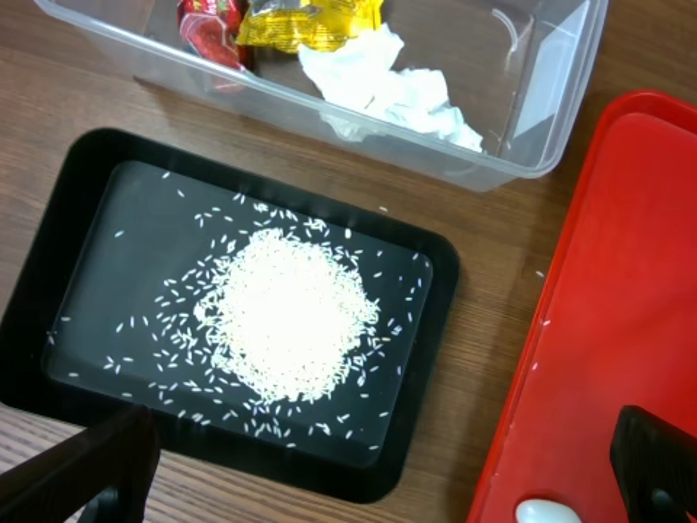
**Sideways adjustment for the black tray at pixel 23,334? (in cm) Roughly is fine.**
Left by 23cm.

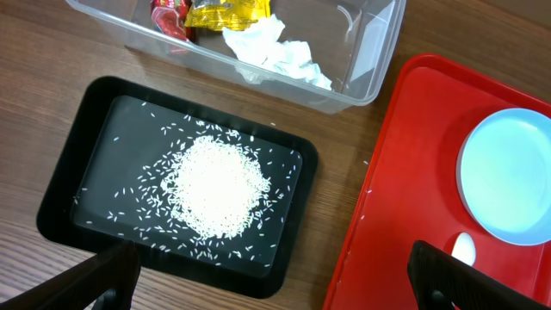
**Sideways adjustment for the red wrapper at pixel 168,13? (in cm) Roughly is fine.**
Left by 12cm.

